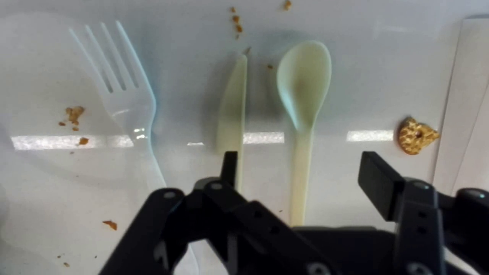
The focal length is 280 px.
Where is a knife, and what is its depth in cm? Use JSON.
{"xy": [233, 118], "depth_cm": 17.6}
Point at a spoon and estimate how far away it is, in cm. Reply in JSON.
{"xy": [304, 133], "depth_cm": 19.0}
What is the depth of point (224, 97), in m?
0.171
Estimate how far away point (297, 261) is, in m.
0.072
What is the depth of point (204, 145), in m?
0.178
